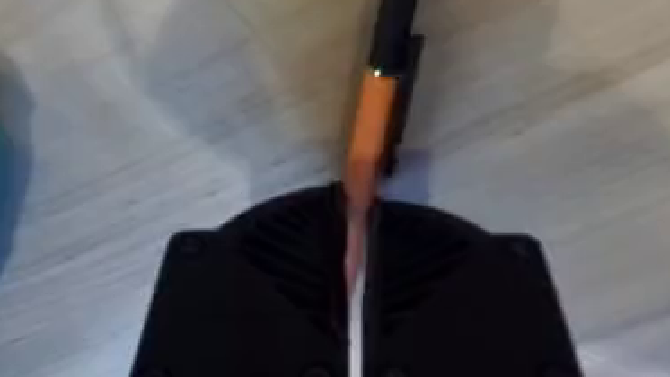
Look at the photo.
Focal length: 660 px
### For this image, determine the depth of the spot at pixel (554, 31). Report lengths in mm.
182 millimetres or so.

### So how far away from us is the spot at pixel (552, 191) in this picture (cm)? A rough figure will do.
About 21 centimetres.

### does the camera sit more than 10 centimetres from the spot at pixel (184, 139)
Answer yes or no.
yes

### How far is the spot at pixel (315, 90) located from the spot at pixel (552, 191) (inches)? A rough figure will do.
I get 3 inches.

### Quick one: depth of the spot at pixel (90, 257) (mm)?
Its depth is about 233 millimetres.

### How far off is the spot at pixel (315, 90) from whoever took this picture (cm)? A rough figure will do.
20 centimetres.

